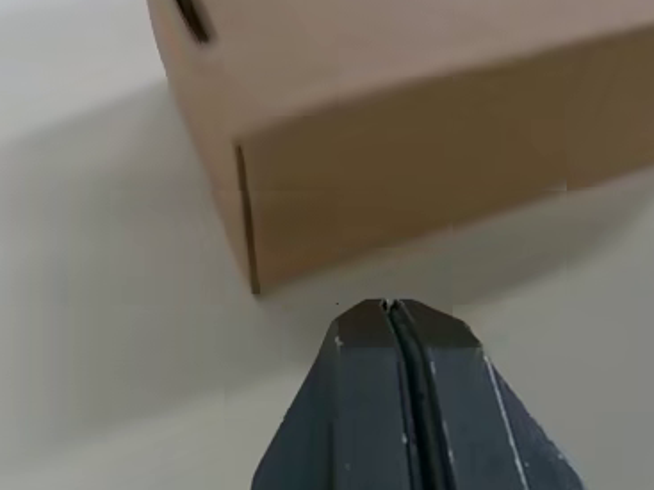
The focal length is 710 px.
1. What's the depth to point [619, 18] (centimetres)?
15.7 cm.
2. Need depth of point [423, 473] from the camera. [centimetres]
6.1 cm.
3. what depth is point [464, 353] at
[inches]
2.8 in.
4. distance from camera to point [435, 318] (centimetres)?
8.3 cm.
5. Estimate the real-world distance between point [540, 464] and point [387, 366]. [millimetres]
18 mm.
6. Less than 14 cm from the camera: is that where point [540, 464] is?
Yes.
